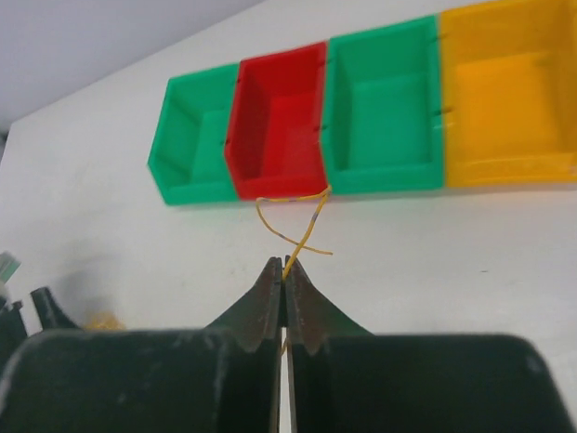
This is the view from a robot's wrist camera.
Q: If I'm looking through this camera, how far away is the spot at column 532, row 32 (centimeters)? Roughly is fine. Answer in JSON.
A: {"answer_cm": 37}
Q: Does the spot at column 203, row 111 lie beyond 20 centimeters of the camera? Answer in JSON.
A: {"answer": true}
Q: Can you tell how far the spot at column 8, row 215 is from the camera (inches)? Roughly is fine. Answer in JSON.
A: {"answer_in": 28}
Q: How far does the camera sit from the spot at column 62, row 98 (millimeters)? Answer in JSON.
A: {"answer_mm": 788}
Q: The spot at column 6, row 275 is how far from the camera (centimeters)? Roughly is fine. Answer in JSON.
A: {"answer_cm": 44}
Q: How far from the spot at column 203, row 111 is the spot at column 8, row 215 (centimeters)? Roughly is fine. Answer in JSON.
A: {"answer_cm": 48}
